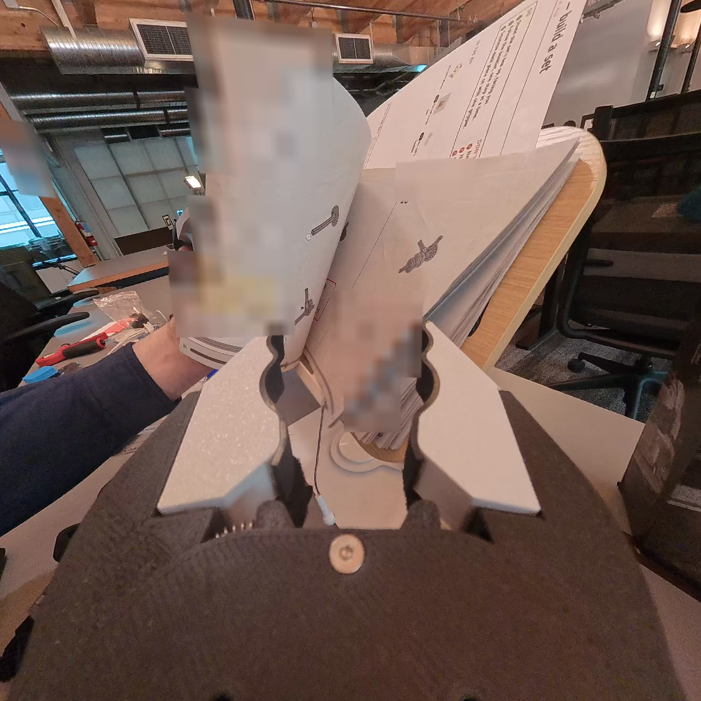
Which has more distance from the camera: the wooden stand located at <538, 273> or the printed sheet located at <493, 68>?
the printed sheet
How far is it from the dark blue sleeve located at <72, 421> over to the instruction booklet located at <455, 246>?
37.4 cm
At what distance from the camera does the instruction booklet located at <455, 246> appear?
17.8 cm
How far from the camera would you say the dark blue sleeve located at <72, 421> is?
28.5 cm
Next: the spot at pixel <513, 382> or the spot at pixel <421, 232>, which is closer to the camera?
the spot at pixel <421, 232>
